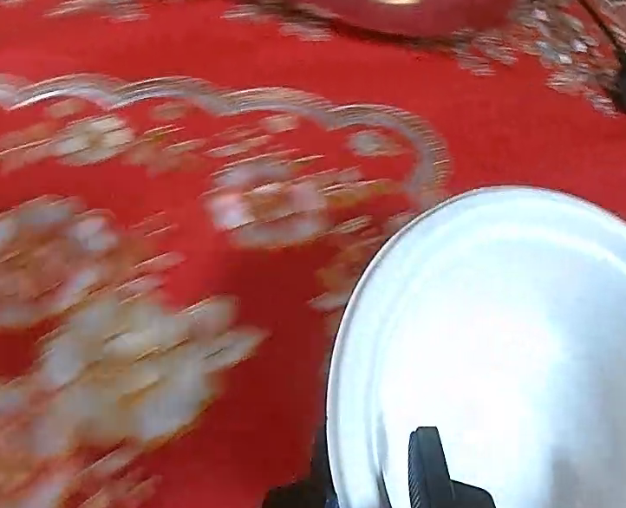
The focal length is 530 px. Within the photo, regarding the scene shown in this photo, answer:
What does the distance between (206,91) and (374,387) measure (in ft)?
0.609

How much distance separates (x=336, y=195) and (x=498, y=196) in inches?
3.96

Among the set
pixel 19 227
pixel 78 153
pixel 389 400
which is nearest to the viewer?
pixel 389 400

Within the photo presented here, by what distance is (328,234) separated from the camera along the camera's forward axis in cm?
21.8

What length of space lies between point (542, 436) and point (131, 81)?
0.230 meters

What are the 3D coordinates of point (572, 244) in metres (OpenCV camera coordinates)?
(0.076, -0.004, 0.144)

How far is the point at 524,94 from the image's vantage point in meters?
0.298

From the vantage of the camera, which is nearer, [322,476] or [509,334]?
[322,476]

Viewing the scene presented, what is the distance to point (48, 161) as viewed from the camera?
20.9cm

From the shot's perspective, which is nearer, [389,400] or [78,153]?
[389,400]

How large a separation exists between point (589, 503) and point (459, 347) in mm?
65

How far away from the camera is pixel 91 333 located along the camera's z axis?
0.178m

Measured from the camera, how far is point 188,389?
0.175m

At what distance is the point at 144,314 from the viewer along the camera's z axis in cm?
18.5

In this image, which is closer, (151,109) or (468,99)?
(151,109)

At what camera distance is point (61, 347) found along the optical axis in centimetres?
17.3

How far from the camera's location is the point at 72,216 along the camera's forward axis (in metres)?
0.199

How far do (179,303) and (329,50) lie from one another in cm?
16.4

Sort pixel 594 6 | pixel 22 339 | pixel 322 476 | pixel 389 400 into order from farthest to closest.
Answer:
pixel 594 6, pixel 22 339, pixel 389 400, pixel 322 476

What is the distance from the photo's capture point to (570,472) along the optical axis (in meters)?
0.139

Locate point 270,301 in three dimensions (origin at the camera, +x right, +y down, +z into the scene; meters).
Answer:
(-0.016, 0.017, 0.198)

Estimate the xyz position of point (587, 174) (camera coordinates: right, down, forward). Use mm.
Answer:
(155, -49, 276)

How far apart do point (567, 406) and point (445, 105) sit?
181mm
